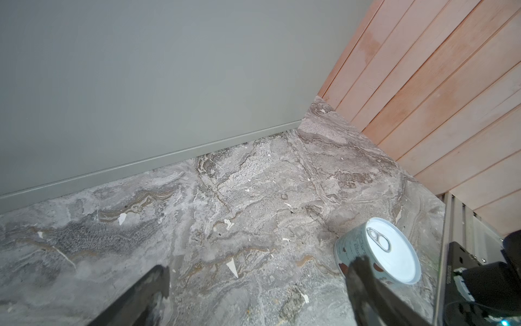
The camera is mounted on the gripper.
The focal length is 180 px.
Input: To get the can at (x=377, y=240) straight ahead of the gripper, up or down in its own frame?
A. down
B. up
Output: A. down
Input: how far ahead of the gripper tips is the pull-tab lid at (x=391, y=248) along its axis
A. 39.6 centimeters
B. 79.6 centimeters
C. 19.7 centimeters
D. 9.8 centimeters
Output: D. 9.8 centimeters
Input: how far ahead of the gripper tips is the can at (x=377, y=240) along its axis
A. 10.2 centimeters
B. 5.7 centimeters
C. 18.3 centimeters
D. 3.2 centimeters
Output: A. 10.2 centimeters
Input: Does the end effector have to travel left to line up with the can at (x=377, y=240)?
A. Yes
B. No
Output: B. No
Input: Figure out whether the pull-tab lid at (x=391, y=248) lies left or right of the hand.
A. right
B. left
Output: A. right
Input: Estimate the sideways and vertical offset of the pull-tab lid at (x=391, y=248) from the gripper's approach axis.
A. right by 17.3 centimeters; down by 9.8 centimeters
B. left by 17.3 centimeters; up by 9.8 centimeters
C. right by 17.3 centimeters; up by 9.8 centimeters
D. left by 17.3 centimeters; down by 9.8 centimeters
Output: A. right by 17.3 centimeters; down by 9.8 centimeters
